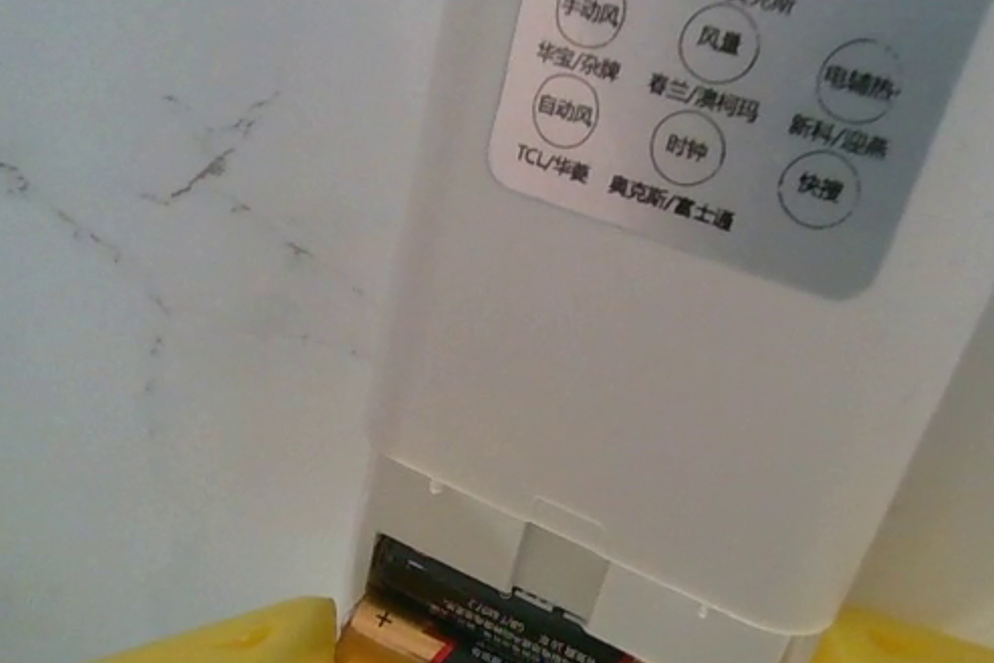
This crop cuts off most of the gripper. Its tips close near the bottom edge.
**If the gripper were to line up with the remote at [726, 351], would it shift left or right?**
Right.

